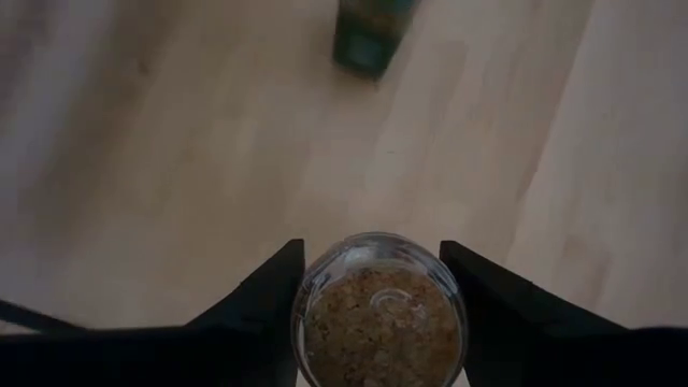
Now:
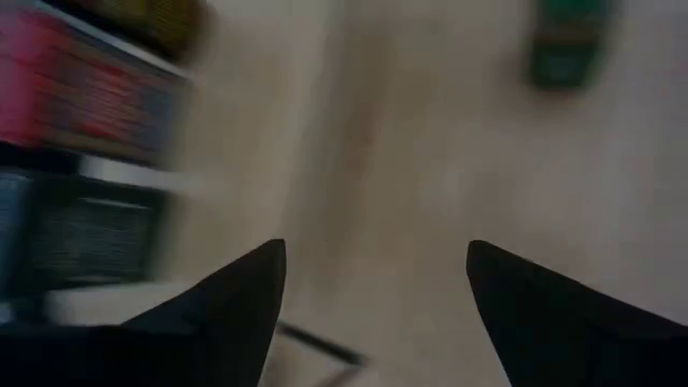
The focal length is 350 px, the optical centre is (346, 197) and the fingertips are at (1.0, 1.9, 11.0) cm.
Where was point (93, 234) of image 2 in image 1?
out of view
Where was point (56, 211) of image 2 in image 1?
out of view
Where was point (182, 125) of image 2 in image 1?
out of view
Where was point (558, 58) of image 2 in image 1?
[361, 39]
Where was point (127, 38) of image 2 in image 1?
out of view
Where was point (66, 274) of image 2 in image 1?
out of view
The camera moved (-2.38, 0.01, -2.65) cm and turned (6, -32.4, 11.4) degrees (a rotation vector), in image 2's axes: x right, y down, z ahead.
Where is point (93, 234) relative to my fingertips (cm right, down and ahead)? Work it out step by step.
Same point in image 1: out of view, so can't triangulate
Estimated depth ≈ 17.4 cm
Right of the camera ≈ -12.8 cm
Down from the camera ≈ 1.9 cm
From the fingertips = (right, down, depth) − fingertips = (-12.8, 1.9, 17.4) − (1.0, 1.9, 11.0) = (-13.8, 0.0, 6.4) cm
Between the fingers? no
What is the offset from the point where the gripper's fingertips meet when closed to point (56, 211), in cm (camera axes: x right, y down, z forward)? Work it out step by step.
Same point in image 1: out of view, so can't triangulate
Estimated depth ≈ 16.0 cm
Right of the camera ≈ -13.5 cm
Down from the camera ≈ 0.6 cm
From the fingertips = (right, down, depth) − fingertips = (-13.5, 0.6, 16.0) − (1.0, 1.9, 11.0) = (-14.5, -1.3, 5.0) cm
Between the fingers? no
